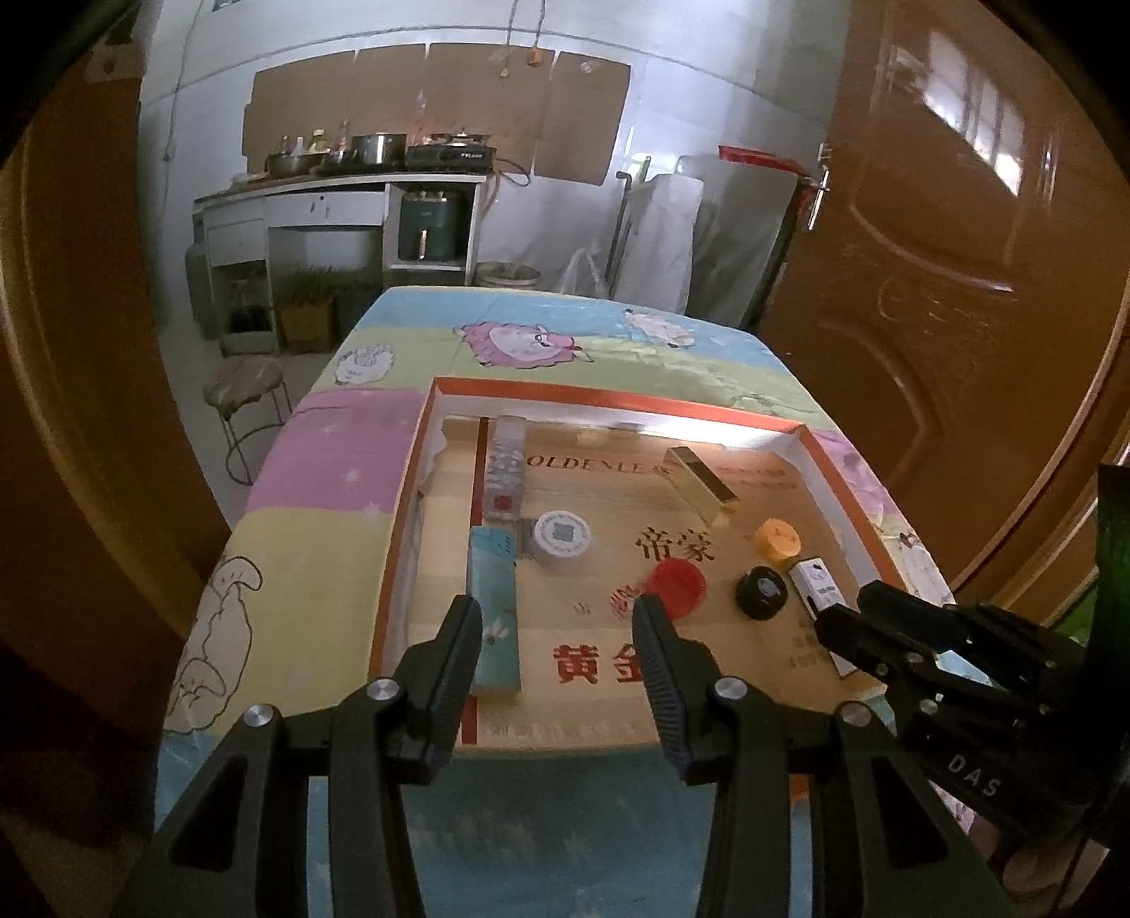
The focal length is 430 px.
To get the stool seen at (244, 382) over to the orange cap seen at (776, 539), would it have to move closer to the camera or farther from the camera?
Closer

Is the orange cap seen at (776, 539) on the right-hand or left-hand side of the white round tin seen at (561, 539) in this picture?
Right

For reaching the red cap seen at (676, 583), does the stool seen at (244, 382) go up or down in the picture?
Down

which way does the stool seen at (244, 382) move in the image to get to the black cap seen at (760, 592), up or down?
Down

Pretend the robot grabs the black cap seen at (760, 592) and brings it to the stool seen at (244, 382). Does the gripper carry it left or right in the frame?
Left

